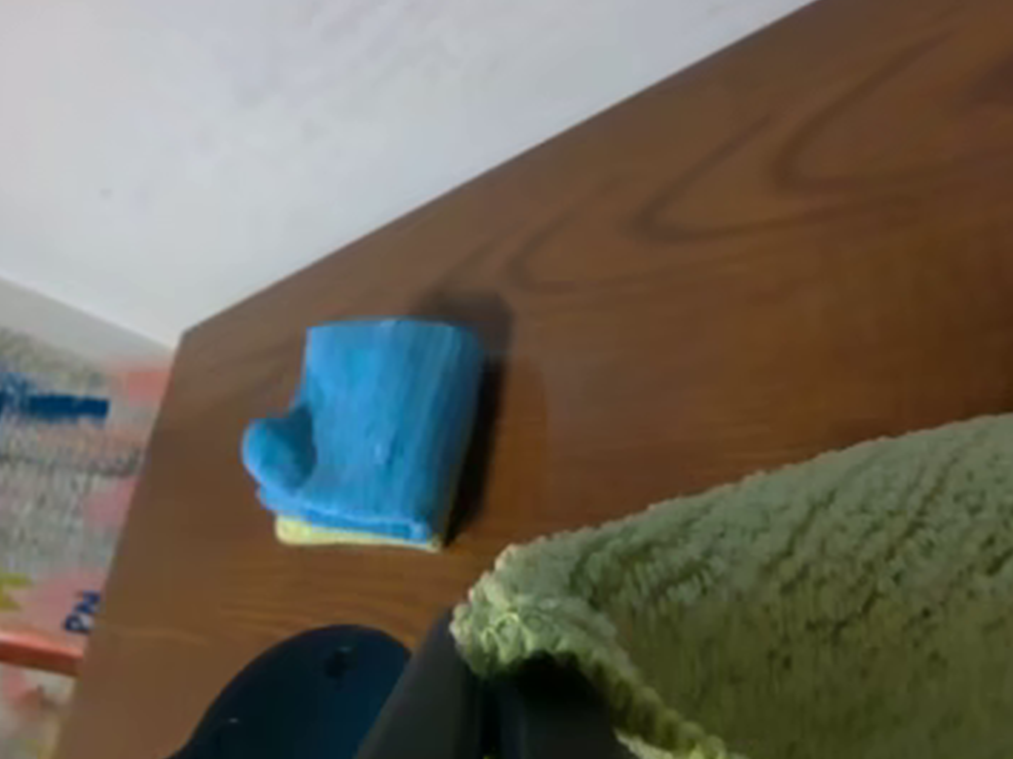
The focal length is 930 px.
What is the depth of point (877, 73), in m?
0.46
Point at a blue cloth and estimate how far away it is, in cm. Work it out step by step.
Pixel: (353, 462)
Edge pixels: (341, 527), (378, 321)
Size in the image = sqrt((378 - 341)**2 + (527 - 321)**2) = 209 px
Actual size ~ 13.2 cm
Distance = focal length * actual size / size in the image = 930 * 13.2 / 209 = 58.7 cm
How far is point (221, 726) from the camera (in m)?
0.20
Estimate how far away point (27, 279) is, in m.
1.21
